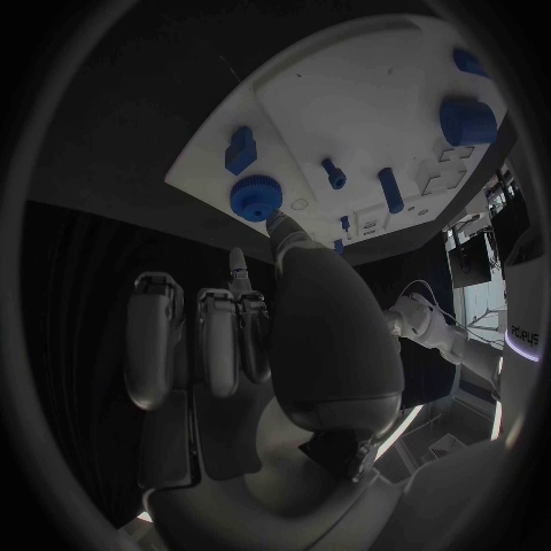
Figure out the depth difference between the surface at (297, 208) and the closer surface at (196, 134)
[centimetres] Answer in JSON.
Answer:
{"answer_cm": 11.6}
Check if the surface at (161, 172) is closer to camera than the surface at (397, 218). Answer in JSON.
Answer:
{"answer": true}
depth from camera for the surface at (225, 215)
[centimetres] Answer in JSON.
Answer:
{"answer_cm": 21.2}
